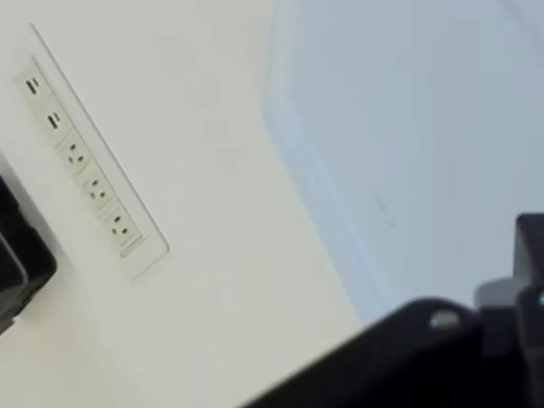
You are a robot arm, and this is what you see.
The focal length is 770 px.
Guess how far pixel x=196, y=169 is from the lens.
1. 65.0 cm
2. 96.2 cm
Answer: 1.
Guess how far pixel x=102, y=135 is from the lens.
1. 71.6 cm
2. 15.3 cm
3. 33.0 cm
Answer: 1.
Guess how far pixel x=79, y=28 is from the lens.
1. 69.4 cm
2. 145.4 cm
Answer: 1.
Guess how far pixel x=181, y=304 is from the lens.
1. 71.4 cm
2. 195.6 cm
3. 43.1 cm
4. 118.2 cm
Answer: 1.
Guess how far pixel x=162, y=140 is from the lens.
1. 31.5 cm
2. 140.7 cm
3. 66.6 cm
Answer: 3.
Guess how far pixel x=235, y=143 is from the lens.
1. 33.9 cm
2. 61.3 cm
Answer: 2.
